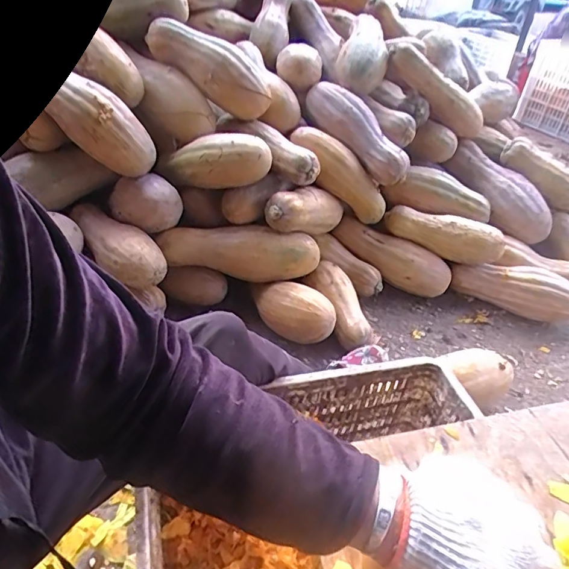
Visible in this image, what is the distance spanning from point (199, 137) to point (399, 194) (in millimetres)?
542

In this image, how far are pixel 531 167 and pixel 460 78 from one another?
1.097ft

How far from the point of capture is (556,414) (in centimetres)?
60.5

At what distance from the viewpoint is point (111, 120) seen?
936 mm

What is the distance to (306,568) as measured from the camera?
2.224 feet

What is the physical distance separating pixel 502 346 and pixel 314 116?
76.3cm

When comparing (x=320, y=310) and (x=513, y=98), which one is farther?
(x=513, y=98)

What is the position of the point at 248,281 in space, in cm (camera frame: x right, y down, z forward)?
(-8.8, -0.7, 113.1)

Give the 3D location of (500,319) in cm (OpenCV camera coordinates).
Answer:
(60.2, 9.7, 128.6)

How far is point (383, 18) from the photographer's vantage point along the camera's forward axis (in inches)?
53.35

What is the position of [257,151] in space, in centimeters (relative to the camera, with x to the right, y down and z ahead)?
(-5.8, -28.9, 100.5)

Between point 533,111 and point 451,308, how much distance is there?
2.819ft

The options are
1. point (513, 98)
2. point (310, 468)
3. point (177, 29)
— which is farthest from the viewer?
point (513, 98)

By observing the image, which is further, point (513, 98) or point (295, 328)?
point (513, 98)

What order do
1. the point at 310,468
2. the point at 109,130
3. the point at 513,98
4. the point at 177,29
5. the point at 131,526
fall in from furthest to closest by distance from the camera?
1. the point at 513,98
2. the point at 177,29
3. the point at 109,130
4. the point at 131,526
5. the point at 310,468

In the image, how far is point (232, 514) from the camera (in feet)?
1.064

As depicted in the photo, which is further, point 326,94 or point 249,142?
point 326,94

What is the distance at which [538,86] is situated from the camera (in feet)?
4.896

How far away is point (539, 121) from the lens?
167.3cm

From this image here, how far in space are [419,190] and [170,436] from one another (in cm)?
110.2

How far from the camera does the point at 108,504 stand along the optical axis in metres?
0.802

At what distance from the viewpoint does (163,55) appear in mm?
1052

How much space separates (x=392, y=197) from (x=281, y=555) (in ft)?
2.921
